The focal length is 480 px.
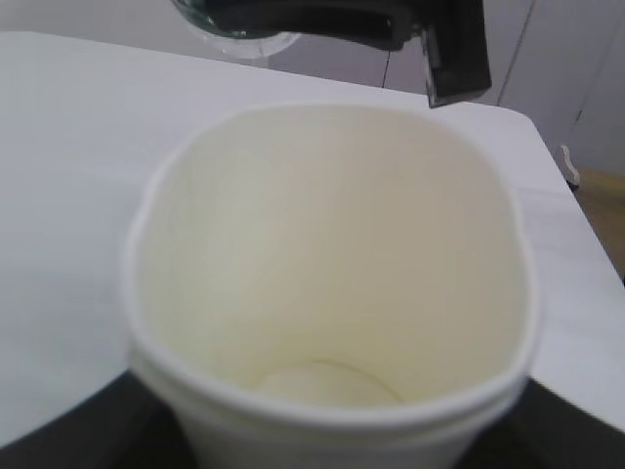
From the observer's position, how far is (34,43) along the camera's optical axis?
0.499 metres

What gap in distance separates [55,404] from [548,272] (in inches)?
9.74

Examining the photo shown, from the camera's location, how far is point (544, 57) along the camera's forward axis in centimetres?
122.1

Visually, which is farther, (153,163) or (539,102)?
(539,102)

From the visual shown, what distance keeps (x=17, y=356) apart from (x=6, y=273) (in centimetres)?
5.4

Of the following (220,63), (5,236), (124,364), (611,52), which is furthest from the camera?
(611,52)

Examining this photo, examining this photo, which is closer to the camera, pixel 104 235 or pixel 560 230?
pixel 104 235

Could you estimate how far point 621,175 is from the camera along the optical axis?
55.54 inches

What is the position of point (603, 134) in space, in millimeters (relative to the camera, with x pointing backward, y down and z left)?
(-1339, -232, -802)

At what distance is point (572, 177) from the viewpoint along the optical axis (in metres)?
1.394

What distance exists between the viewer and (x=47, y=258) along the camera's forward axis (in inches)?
9.38

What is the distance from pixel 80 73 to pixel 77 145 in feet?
0.473

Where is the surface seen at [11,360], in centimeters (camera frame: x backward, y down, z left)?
(-18.9, 5.5, 11.7)

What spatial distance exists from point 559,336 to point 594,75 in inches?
49.42

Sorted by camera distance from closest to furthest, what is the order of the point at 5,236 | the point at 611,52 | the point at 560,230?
1. the point at 5,236
2. the point at 560,230
3. the point at 611,52

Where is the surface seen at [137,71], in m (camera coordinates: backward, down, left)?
(-0.461, -0.140, 0.167)

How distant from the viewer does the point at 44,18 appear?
1.858 ft

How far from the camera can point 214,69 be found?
0.491 meters

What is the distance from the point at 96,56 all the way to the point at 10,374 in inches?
15.28

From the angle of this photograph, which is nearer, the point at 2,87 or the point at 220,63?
the point at 2,87

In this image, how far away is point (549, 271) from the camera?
0.892ft

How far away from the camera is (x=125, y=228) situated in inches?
10.41

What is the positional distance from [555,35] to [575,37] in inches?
2.06
